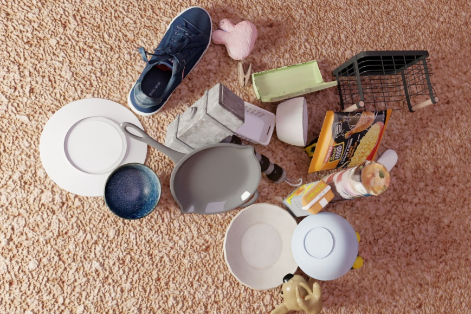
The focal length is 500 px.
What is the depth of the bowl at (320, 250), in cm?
107.8
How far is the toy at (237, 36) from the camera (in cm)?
119.9
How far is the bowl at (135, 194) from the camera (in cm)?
101.4
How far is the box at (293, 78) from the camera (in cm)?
122.7
